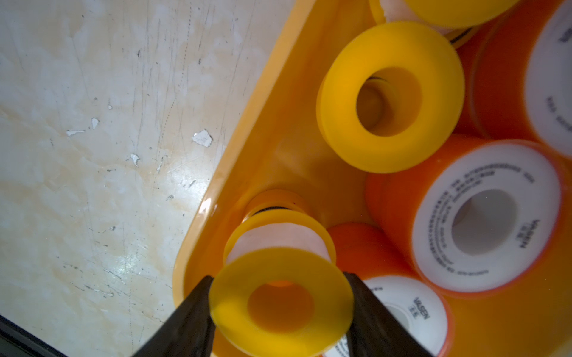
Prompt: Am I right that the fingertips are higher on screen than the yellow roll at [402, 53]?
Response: No.

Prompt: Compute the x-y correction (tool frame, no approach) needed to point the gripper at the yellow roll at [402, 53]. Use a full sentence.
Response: The lateral and vertical move bringing the gripper in line with the yellow roll at [402, 53] is 5.2cm to the right and 9.2cm up.

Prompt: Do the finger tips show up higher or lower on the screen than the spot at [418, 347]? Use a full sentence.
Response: The finger tips are higher in the image.

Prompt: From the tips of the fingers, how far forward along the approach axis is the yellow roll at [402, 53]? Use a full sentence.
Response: The gripper's remaining advance to be level with the yellow roll at [402, 53] is 3.5cm.

